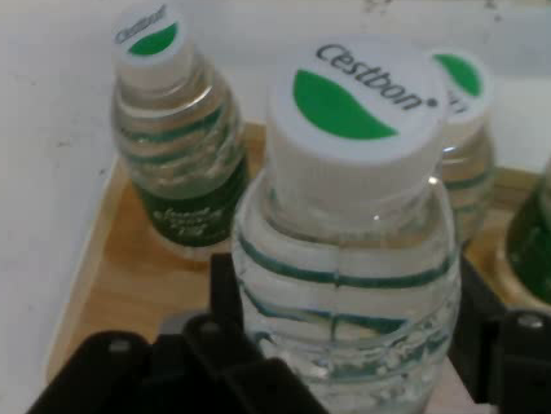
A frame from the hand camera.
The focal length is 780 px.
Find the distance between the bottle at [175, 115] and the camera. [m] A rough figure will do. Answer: 0.32 metres
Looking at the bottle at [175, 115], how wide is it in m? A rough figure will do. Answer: 0.06 metres
